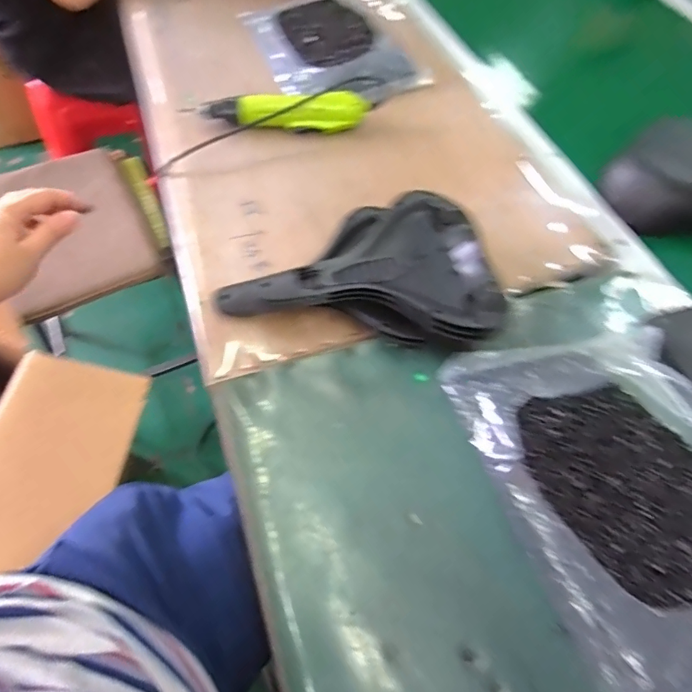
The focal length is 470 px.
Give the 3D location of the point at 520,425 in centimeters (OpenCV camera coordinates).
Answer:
(16.0, 7.2, 45.8)

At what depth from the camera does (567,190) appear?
2.157 ft

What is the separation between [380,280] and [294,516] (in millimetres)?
241

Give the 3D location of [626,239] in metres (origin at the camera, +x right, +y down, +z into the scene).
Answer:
(0.350, -0.136, 0.614)

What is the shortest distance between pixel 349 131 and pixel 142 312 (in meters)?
0.862

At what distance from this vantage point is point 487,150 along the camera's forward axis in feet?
2.213

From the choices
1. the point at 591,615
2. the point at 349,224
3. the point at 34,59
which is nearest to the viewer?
the point at 591,615

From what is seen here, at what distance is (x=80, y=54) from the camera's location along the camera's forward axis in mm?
984

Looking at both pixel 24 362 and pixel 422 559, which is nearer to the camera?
pixel 422 559

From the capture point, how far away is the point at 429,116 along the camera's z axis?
27.09 inches

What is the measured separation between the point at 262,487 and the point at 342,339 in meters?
0.174

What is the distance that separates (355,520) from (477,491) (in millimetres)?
111

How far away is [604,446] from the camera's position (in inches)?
18.11

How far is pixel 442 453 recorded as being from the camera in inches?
17.91

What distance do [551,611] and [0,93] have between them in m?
1.945

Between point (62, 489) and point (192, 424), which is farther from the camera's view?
point (192, 424)

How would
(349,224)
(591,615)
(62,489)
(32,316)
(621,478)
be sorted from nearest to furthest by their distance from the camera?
(591,615)
(621,478)
(349,224)
(62,489)
(32,316)

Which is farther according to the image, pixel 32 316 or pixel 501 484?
pixel 32 316

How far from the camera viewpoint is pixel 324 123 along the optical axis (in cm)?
66.4

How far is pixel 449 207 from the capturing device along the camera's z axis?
52.7 cm

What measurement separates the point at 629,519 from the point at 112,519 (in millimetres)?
467

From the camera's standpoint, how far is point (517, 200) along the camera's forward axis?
0.642 m

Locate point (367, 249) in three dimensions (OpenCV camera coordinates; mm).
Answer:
(22, -104, 505)
